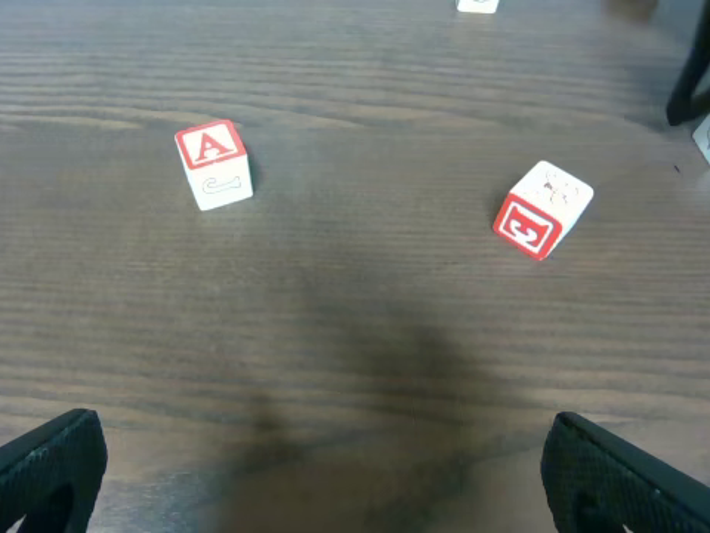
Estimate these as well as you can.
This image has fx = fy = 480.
| gripper opening for the cube near x=548, y=199 | 31 millimetres |
| depth of the cube near x=548, y=199 | 221 millimetres |
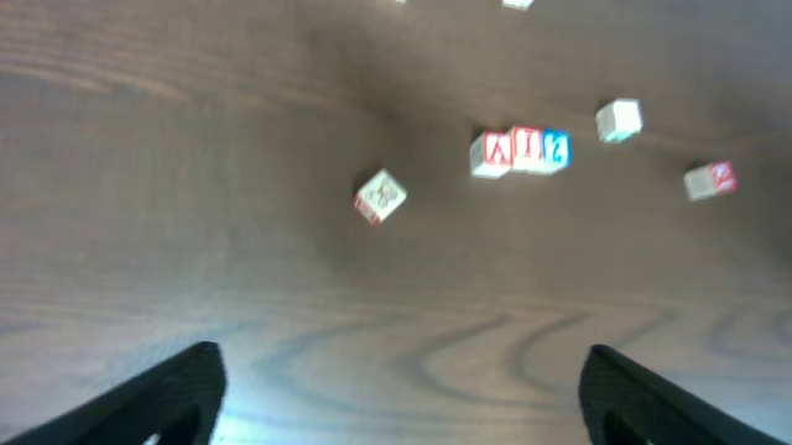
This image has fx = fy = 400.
| gripper opening for the red-faced cube near x=490, y=148 | 38 millimetres |
| depth of the red-faced cube near x=490, y=148 | 358 millimetres |
